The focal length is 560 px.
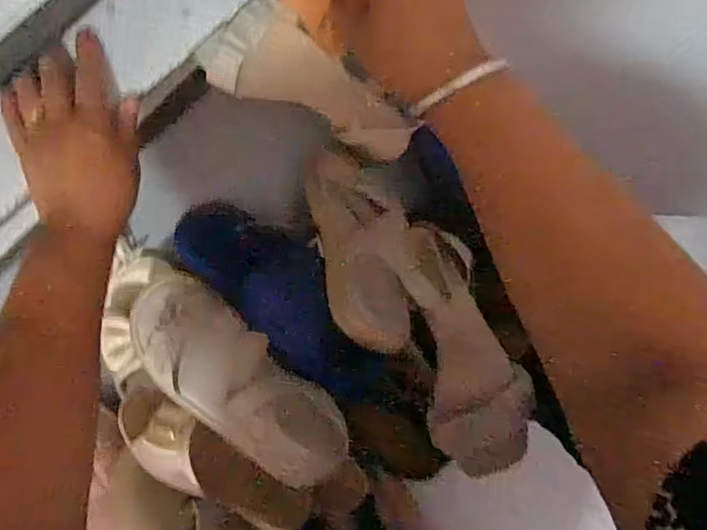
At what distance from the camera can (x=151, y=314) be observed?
0.54m

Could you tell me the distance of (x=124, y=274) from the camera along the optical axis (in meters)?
0.60

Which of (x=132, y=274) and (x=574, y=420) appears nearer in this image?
(x=574, y=420)

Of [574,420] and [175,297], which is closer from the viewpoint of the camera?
[574,420]

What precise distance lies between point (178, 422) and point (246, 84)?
13.70 inches

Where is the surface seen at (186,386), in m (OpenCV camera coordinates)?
(-0.162, 0.118, 0.516)

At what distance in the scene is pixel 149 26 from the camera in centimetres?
40.0

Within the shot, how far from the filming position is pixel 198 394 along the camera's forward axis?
52.0 centimetres

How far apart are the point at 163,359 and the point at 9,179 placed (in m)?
0.21

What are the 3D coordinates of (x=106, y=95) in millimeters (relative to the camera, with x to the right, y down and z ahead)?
(-181, -124, 388)

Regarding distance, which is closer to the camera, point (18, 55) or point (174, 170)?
point (18, 55)

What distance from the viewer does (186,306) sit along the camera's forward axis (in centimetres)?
51.8

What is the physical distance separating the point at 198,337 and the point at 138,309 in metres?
0.07

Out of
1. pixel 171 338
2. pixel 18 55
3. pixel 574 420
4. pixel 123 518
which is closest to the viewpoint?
pixel 18 55

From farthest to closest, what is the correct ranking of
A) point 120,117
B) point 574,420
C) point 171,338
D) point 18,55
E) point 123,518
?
point 123,518
point 171,338
point 120,117
point 574,420
point 18,55

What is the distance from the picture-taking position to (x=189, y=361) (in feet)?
1.70

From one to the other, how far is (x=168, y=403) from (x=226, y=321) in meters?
0.10

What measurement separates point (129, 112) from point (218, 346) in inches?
9.42

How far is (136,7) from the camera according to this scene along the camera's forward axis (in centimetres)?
39.6

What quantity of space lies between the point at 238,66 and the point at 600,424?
44.3cm

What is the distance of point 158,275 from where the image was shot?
0.61m

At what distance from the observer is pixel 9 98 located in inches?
14.74

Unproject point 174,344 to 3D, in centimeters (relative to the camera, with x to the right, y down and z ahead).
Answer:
(-17.2, 7.6, 51.1)
